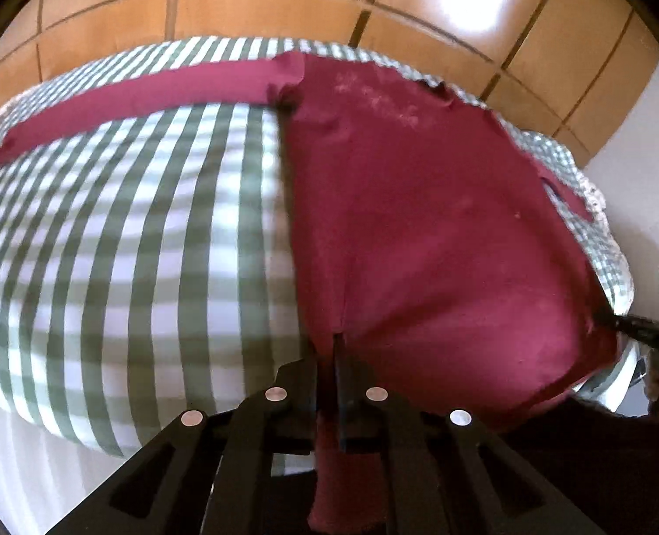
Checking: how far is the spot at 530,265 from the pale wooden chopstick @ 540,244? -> There isn't a pale wooden chopstick in this view.
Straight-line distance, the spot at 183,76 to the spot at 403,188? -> 25 cm
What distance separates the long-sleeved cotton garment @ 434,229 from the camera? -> 17 cm
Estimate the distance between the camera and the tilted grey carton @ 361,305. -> I don't see any tilted grey carton in this image.
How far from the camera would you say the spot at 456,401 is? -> 12 cm
